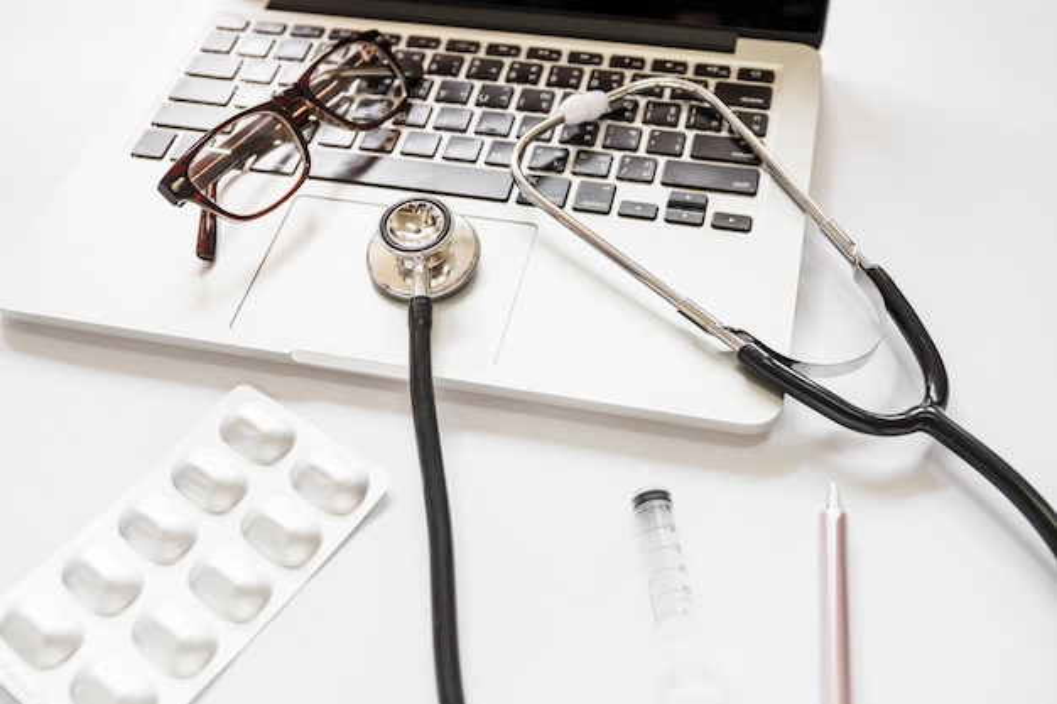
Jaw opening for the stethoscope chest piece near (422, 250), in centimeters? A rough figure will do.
5cm

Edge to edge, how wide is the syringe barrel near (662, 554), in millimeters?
14mm

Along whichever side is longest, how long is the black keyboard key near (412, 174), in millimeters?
87mm

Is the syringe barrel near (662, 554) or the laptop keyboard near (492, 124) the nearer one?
the syringe barrel

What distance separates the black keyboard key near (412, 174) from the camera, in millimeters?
690mm

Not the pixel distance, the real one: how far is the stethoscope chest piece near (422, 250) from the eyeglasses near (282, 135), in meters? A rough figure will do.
0.11m

